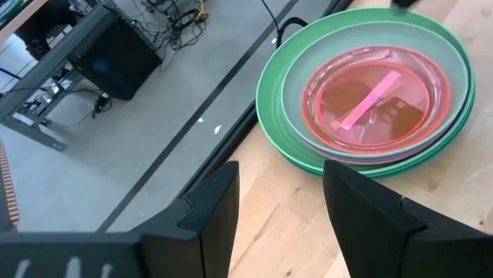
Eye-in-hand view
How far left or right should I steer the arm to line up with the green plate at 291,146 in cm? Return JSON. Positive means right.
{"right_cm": 3.4}
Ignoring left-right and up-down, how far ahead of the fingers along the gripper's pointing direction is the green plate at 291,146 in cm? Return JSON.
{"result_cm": 21.8}
